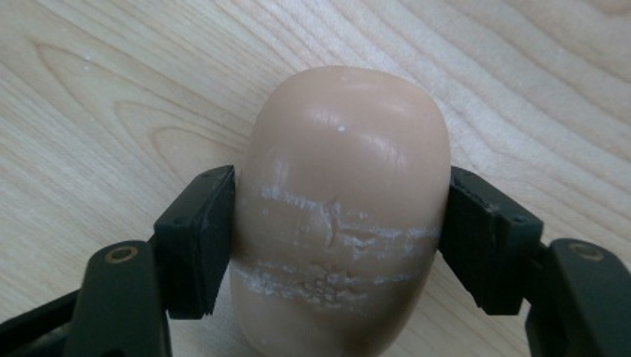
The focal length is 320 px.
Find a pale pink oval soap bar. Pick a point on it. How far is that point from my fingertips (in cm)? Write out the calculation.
Where the fingertips would meet: at (340, 197), depth ≈ 11.2 cm
Pale pink oval soap bar: at (343, 188), depth ≈ 7.4 cm
Ahead = object depth - fingertip depth = 7.4 - 11.2 = -3.8 cm
Right of the fingertips ≈ -0.2 cm
Down from the fingertips ≈ -0.4 cm
Straight-line distance = √(ahead² + right² + down²) = √((-3.8)² + (-0.2)² + (-0.4)²) = 3.8 cm
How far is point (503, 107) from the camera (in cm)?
10.5
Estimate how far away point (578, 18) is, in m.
0.101
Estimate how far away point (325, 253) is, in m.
0.077
